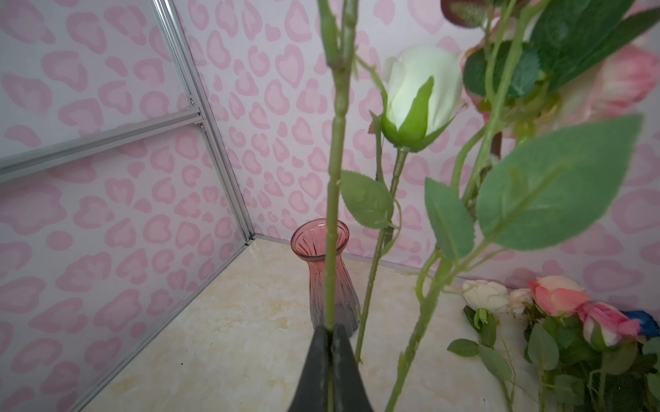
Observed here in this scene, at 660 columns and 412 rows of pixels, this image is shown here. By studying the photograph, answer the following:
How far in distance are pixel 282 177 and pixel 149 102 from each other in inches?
13.78

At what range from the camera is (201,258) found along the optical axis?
2.322ft

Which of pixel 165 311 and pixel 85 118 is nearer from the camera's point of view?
pixel 85 118

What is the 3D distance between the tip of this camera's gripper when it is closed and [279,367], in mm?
419

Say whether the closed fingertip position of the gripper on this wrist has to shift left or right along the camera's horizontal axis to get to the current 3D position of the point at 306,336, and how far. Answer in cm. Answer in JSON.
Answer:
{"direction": "left", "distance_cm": 4.2}

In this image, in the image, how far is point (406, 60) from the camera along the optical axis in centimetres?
14.7

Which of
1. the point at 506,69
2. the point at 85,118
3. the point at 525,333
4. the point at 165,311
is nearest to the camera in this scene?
the point at 506,69

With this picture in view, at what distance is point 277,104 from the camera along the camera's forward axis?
55.6 centimetres

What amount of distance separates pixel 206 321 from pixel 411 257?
519mm

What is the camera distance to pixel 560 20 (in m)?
0.099

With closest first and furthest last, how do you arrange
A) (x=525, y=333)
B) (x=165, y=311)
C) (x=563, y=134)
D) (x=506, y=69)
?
(x=563, y=134) → (x=506, y=69) → (x=525, y=333) → (x=165, y=311)

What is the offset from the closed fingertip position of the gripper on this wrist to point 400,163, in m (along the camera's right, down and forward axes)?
(0.049, -0.077, 0.058)

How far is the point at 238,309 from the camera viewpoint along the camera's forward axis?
555mm

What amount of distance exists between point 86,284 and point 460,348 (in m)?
0.751

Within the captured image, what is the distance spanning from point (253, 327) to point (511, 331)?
510 mm

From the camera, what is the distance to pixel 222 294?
60.4 cm

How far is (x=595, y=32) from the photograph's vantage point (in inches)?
3.61

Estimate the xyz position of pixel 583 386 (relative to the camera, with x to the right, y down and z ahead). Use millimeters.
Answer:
(332, 218, 298)

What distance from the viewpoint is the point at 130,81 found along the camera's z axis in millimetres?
510

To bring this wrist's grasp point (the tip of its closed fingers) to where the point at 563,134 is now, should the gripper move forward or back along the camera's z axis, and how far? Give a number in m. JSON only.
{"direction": "back", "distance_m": 0.017}

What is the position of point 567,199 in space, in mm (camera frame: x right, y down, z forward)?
(86, -2, 82)

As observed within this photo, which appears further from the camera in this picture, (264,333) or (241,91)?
(241,91)

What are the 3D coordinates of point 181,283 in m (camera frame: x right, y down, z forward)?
(-0.419, 0.205, 0.662)

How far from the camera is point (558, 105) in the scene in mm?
110

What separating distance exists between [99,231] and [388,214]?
2.060 ft

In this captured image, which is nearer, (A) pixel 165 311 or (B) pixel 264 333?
(B) pixel 264 333

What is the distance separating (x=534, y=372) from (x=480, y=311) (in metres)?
0.100
